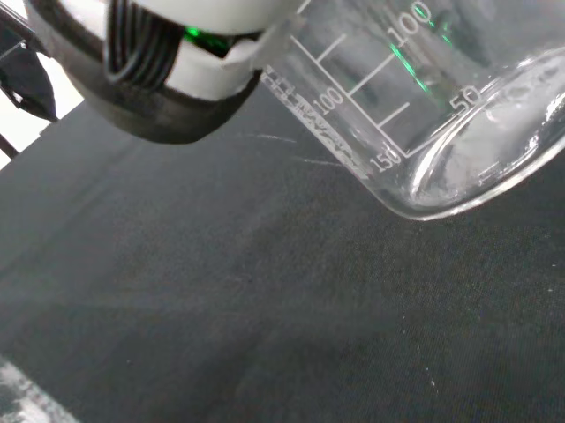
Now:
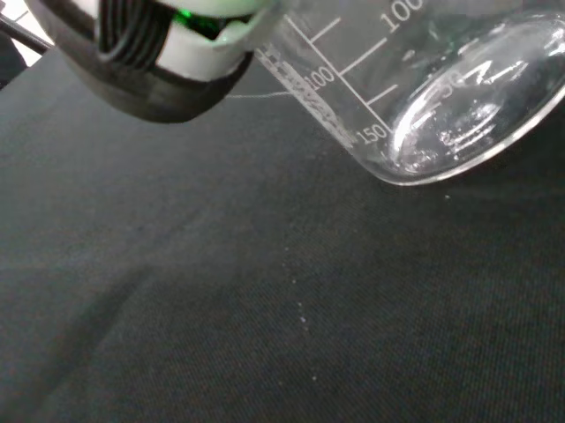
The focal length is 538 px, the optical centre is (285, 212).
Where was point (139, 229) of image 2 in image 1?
[252, 282]
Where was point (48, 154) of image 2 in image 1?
[135, 196]
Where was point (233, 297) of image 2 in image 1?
[360, 356]
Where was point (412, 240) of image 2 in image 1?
[525, 321]
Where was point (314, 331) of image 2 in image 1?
[445, 394]
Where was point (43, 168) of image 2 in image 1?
[134, 210]
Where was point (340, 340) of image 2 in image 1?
[471, 404]
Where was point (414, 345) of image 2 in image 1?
[539, 414]
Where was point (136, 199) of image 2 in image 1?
[242, 252]
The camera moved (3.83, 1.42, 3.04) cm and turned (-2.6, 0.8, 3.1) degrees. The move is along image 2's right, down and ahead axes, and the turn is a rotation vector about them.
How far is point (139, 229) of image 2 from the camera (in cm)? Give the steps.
In image 1: (252, 282)
Lens distortion: small
Without the rotation = (252, 282) rotated by (2.6, -0.8, -3.1) degrees = (248, 259)
Disparity in x = 248 - 139 = 109 px
Pixels from centre = 248 - 285 = -37 px
Depth = (focal length * move right - pixels from centre * move ahead) / disparity = (538 * 3.83 - (-37) * 3.04) / 109 = (2060.54 - (-112.48)) / 109 = 2173.02 / 109 = 19.9 cm
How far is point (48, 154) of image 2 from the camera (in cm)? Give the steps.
In image 1: (135, 196)
Lens distortion: small
Without the rotation = (135, 196) rotated by (2.6, -0.8, -3.1) degrees = (125, 180)
Disparity in x = 125 - 48 = 77 px
Pixels from centre = 125 - 285 = -160 px
Depth = (focal length * move right - pixels from centre * move ahead) / disparity = (538 * 3.83 - (-160) * 3.04) / 77 = (2060.54 - (-486.4)) / 77 = 2546.94 / 77 = 33.1 cm
